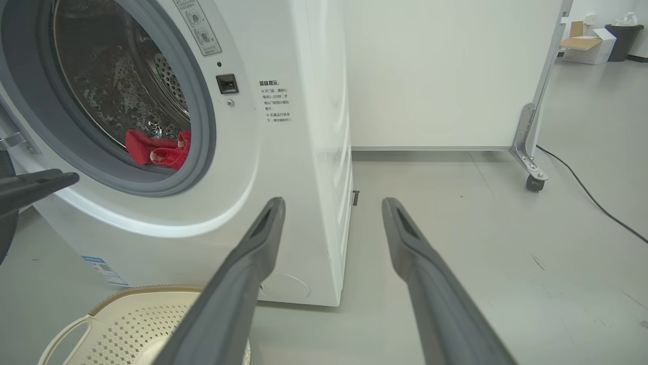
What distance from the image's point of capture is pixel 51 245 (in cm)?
79.7

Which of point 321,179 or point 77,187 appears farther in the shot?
point 77,187

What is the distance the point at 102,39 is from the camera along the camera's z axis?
1.653ft

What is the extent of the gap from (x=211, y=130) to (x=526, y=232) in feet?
2.516

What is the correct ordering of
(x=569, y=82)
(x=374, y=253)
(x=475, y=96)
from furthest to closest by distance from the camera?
(x=569, y=82)
(x=475, y=96)
(x=374, y=253)

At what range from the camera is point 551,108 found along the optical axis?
1.312m

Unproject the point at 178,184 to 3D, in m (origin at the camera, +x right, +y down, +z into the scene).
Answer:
(-0.219, -0.027, 0.379)

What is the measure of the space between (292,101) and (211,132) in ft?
0.410

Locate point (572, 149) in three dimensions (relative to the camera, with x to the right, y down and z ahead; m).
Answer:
(1.001, -0.210, 0.945)

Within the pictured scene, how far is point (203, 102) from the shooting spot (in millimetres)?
291

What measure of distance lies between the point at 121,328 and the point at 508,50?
1.157 meters

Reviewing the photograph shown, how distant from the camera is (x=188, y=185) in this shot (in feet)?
1.245

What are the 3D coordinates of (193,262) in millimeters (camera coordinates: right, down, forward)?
(-244, 115, 469)

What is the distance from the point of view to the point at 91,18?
0.449 metres

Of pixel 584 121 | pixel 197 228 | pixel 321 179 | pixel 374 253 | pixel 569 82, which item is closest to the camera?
pixel 321 179

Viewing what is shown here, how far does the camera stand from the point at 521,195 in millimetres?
755

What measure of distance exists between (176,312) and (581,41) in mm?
3549

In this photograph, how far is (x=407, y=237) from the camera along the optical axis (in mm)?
89

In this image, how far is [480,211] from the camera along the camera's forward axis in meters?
0.721

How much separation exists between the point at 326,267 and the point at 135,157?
38.4 centimetres

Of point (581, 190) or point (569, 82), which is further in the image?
point (569, 82)

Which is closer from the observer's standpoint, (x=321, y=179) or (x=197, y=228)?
(x=321, y=179)

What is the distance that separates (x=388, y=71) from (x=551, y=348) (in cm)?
78.9
